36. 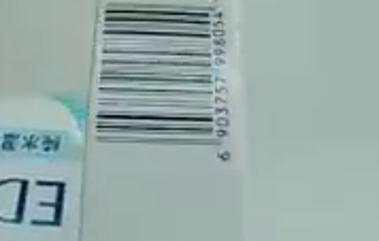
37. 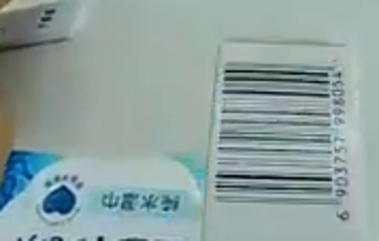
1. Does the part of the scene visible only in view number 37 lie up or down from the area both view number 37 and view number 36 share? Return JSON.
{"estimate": "up"}
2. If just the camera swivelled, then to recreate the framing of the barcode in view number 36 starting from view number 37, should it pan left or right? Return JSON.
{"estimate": "right"}
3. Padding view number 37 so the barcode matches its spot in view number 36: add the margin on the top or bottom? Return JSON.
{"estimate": "bottom"}
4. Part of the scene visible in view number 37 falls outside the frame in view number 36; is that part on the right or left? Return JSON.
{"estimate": "left"}
